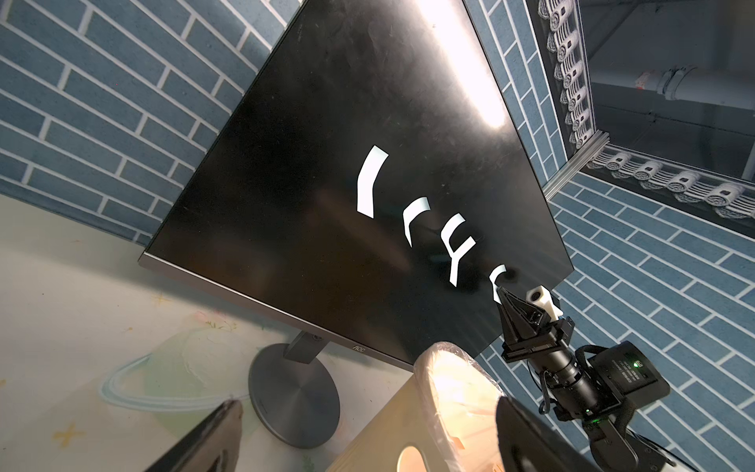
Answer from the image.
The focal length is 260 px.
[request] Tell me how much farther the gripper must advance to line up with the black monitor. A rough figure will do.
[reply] Around 225mm
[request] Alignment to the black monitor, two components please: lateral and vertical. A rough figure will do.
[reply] Left: 10mm / up: 0mm
